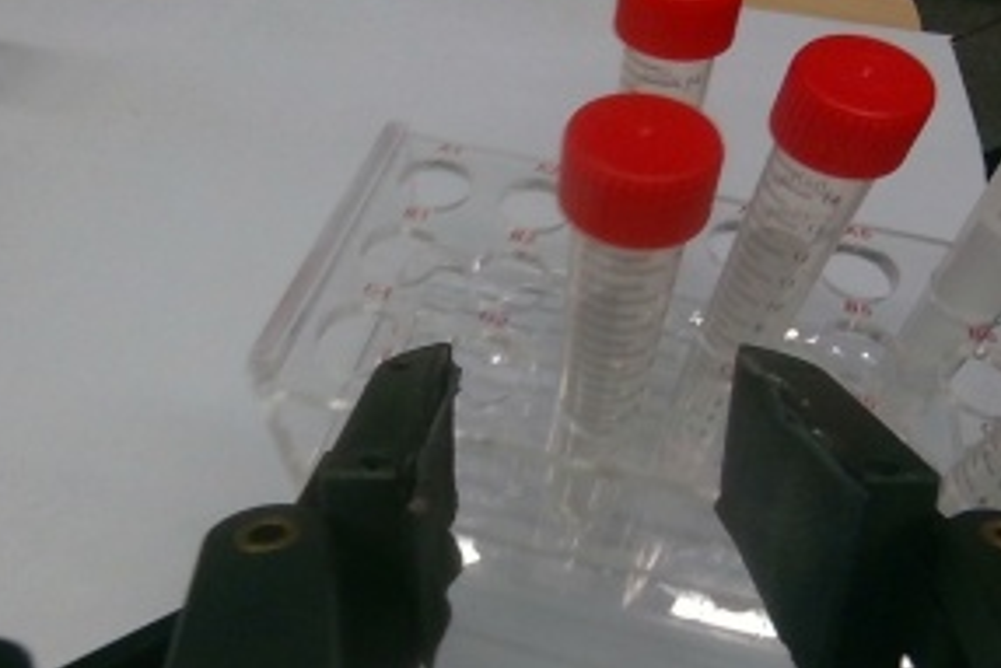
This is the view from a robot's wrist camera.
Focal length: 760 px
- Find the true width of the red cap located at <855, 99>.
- 1.9 centimeters.
